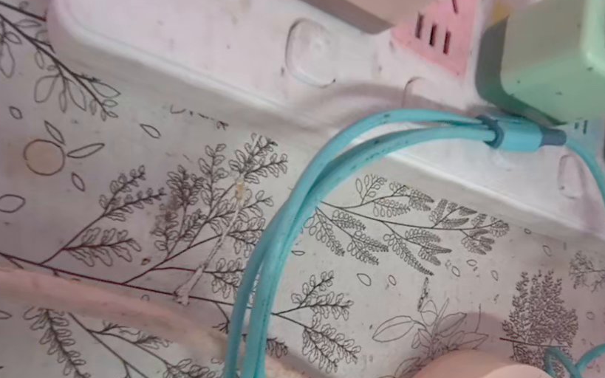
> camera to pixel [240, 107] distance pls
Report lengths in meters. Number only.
0.142
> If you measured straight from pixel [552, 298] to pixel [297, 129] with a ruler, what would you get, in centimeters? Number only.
16.9
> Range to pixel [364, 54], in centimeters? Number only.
15.4
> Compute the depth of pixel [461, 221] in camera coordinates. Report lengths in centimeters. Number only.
20.9
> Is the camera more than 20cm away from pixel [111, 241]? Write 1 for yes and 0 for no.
0
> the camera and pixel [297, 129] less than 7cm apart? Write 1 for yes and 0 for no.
0
